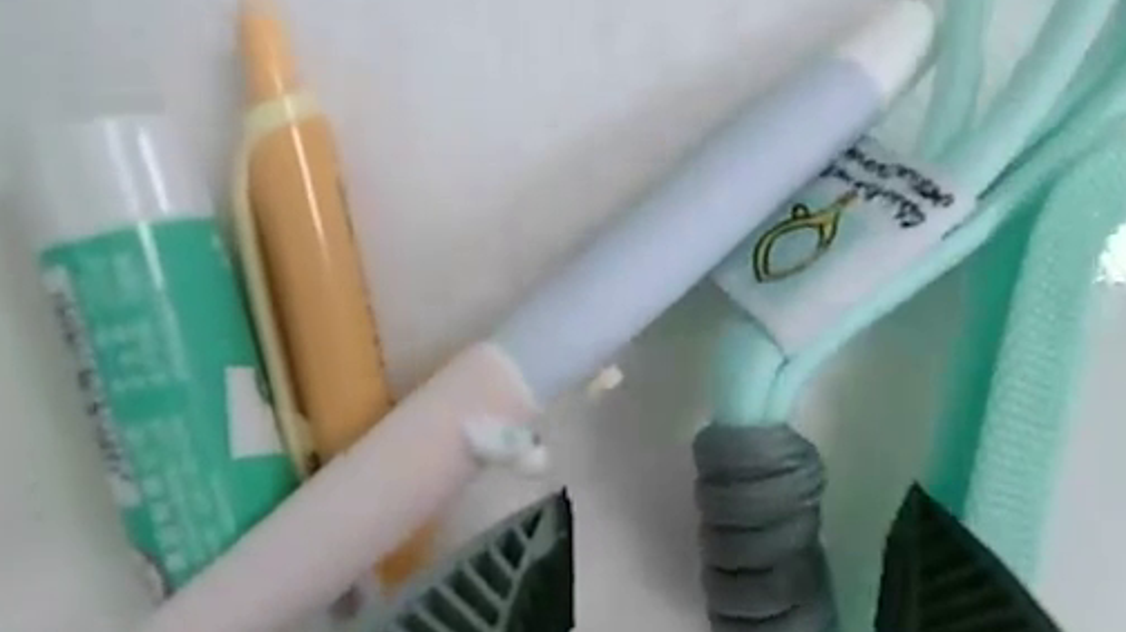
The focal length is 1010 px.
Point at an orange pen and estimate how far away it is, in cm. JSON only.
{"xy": [313, 278], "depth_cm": 12.4}
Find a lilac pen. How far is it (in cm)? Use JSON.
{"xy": [678, 244], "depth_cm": 12.4}
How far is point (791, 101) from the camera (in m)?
0.130
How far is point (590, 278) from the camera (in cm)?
12.2
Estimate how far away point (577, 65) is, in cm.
14.1
